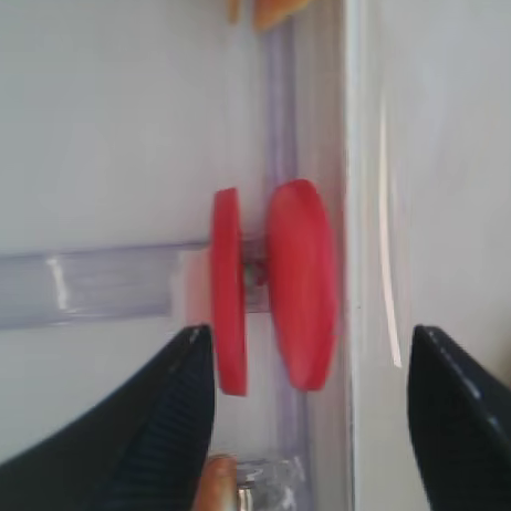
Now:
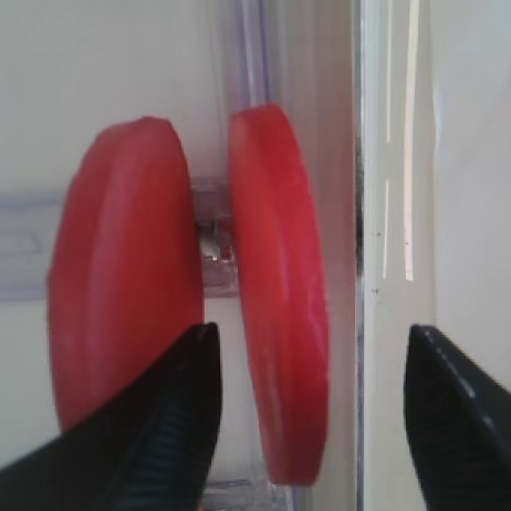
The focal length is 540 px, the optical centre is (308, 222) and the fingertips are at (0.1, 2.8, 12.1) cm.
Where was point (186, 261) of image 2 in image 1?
[237, 288]
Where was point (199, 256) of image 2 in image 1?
[243, 284]
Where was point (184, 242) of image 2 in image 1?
[237, 275]
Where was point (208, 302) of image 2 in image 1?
[247, 316]
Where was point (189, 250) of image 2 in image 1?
[239, 280]
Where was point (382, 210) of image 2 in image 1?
[363, 252]
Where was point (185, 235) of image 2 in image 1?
[237, 269]
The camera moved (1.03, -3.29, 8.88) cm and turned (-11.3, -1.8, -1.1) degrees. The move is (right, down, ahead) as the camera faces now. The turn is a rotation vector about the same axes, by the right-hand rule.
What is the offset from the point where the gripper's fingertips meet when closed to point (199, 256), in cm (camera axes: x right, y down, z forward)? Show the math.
Same point in image 1: (243, 284)
Lens distortion: small
With the camera's turn undone = (243, 284) rotated by (11.3, 1.8, 1.1) degrees = (260, 176)
Parallax in y = 176 - 256 = -80 px
Pixels from centre = 176 - 222 = -46 px
Depth = (focal length * move down - pixels from centre * move ahead) / parallax = (540 * (-3.29) - (-46) * 8.88) / (-80) = (-1776.6 - (-408.48)) / (-80) = -1368.12 / (-80) = 17.1 cm
Right of the camera = (x - centre x) * depth / focal length = (199 - 308) * 17.1 / 540 = -3.5 cm
Down from the camera = (y - centre y) * depth / focal length = (256 - 222) * 17.1 / 540 = 1.1 cm
From the fingertips = (right, down, depth) - fingertips = (-3.5, 1.1, 17.1) - (0.1, 2.8, 12.1) = (-3.6, -1.7, 5.0) cm
Is that point where the fingertips would close? no
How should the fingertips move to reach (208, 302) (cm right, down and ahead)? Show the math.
Same point in image 1: (247, 316)
Lens distortion: small
With the camera's turn undone = (247, 316) rotated by (11.3, 1.8, 1.1) degrees = (264, 207)
Parallax in y = 207 - 302 = -95 px
Pixels from centre = 207 - 222 = -15 px
Depth = (focal length * move down - pixels from centre * move ahead) / parallax = (540 * (-3.29) - (-15) * 8.88) / (-95) = (-1776.6 - (-133.2)) / (-95) = -1643.4 / (-95) = 17.3 cm
Right of the camera = (x - centre x) * depth / focal length = (208 - 308) * 17.3 / 540 = -3.2 cm
Down from the camera = (y - centre y) * depth / focal length = (302 - 222) * 17.3 / 540 = 2.6 cm
From the fingertips = (right, down, depth) - fingertips = (-3.2, 2.6, 17.3) - (0.1, 2.8, 12.1) = (-3.3, -0.2, 5.2) cm
Is that point where the fingertips would close? no
